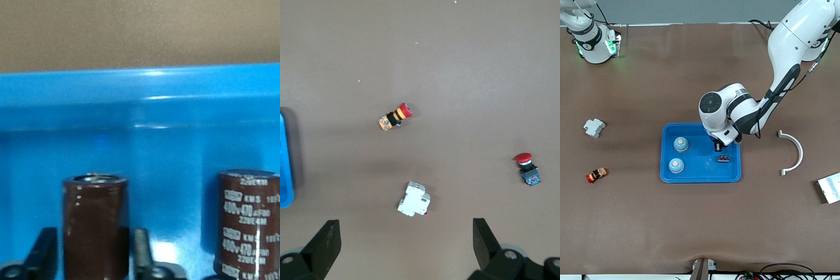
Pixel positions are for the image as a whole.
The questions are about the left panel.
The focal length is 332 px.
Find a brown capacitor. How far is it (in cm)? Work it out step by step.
Position in the image: (96, 250)
Opposite edges: (63, 251), (129, 251)
Size in the image = 129 - 63 = 66 px
Real size ≈ 2.8 cm
Depth = focal length × real size / size in the image = 332 × 2.8 / 66 = 14.1 cm
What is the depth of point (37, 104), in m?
0.132
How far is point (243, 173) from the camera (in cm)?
14.9
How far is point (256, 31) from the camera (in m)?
0.164
